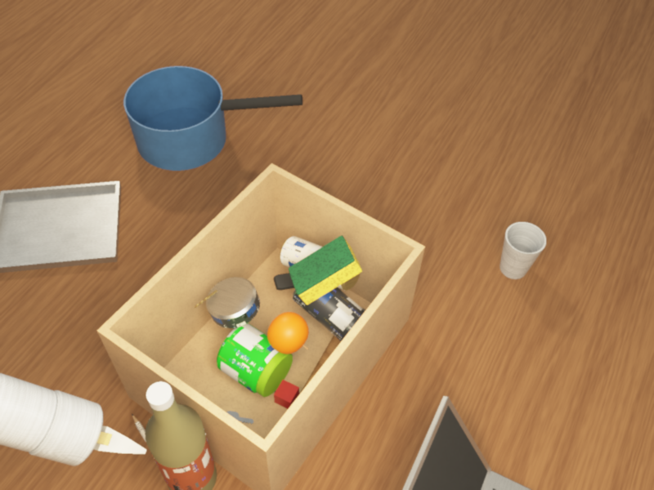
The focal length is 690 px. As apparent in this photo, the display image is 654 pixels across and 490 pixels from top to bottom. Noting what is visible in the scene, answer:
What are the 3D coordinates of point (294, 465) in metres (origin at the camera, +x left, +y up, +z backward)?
(0.049, -0.334, -1.048)

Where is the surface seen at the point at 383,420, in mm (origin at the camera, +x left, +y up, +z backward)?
(-93, -287, -1134)

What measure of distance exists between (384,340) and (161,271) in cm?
38.7

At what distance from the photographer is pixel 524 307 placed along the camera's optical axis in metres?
1.27

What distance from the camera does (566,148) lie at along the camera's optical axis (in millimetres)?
1523

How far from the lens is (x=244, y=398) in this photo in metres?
1.15

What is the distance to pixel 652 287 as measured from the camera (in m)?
1.31

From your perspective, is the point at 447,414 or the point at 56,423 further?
the point at 447,414

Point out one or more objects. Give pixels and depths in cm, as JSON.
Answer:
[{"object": "cup", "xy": [525, 242], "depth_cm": 130.0}, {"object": "cube", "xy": [286, 394], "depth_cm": 112.2}, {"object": "pot", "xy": [183, 109], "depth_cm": 156.4}, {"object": "sponge", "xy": [324, 269], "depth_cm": 106.8}]

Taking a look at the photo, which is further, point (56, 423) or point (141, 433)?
point (141, 433)

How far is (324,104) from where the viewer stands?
1591 mm

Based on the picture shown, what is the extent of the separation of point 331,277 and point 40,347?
0.54 metres

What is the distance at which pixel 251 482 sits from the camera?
1034 millimetres

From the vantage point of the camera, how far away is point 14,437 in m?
0.74

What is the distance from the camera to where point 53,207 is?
1384 millimetres

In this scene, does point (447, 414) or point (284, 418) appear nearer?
point (284, 418)

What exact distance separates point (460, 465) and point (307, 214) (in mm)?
476

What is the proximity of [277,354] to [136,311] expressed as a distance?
233mm
